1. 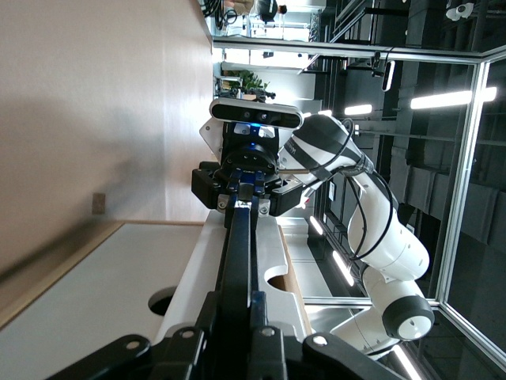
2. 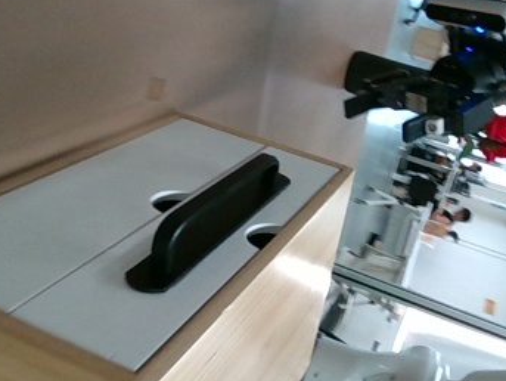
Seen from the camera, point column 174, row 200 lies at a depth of 0.472 m.
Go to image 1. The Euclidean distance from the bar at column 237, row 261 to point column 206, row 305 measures 0.032 m.
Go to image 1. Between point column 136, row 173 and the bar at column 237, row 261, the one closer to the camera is the bar at column 237, row 261.
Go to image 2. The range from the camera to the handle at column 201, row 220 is 0.380 m.
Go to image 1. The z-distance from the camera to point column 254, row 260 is 0.224 m.
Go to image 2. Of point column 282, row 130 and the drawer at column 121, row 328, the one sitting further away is point column 282, row 130.
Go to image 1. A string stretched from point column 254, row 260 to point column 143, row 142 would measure 0.335 m.
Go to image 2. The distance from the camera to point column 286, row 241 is 0.421 m.
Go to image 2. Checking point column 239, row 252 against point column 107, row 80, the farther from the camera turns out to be point column 107, row 80.
